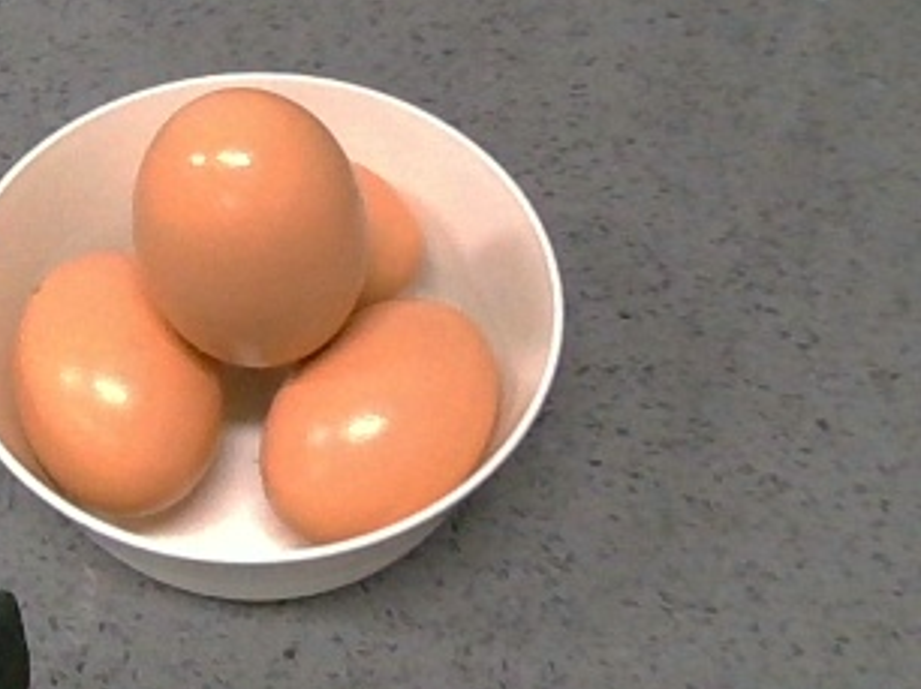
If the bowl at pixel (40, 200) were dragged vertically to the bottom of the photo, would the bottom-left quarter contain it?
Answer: yes
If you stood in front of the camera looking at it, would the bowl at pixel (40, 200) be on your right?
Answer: yes
